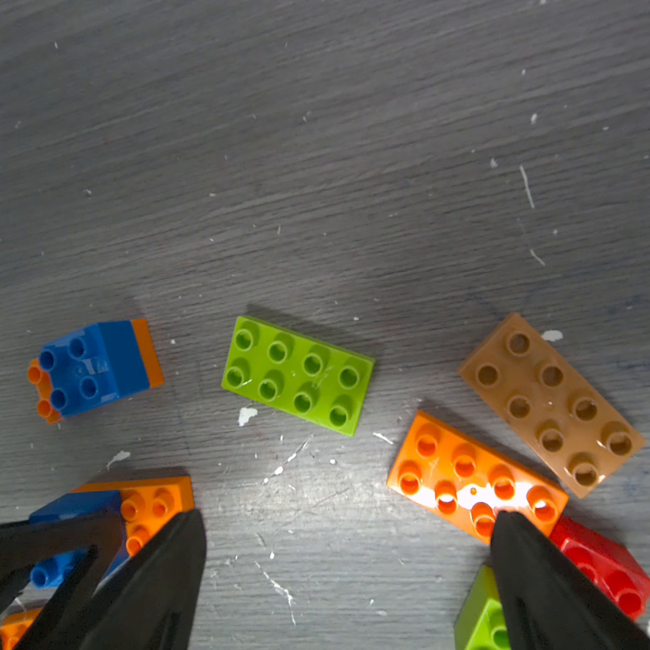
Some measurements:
How far is the blue brick @ (93, 362) displaced sideways from the gripper fingers?
A) left: 11.3 centimeters
B) right: 11.3 centimeters
A
Is the robot's tool lined up with the slanted orange brick @ (449, 473), allowing 3 centimeters of error?
A) No
B) Yes
A
The green brick @ (290, 372), left of the hand or right of it?
A) left
B) right
A
Would a 4 centimeters advance of the TCP along its approach vector fall short of the green brick @ (290, 372)?
A) Yes
B) No
A
